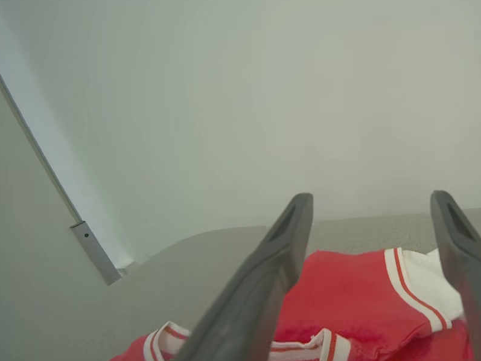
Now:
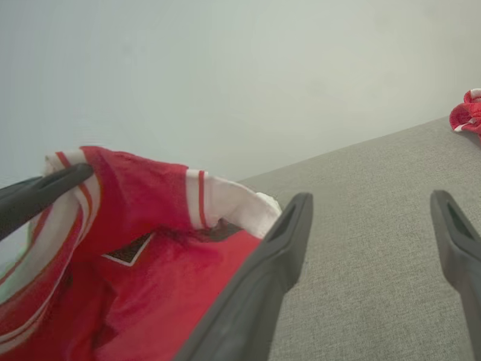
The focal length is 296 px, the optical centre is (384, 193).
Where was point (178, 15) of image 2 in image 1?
[379, 58]
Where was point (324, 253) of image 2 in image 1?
out of view
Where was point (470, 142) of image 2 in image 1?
out of view
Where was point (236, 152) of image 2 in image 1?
[396, 185]
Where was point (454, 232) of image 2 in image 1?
on the gripper
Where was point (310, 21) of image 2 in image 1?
out of view
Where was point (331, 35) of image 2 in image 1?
out of view
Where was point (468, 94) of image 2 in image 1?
out of view
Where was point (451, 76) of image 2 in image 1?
out of view
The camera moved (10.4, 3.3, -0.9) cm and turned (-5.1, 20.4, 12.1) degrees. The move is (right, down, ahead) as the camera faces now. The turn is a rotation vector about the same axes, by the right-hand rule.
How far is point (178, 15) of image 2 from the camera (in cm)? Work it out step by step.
In image 1: (379, 58)
Lens distortion: too large to triangulate
Depth by eye ≈ 50.4 cm
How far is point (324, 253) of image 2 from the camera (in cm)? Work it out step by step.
In image 1: out of view, so can't triangulate
Depth by eye ≈ 26.2 cm
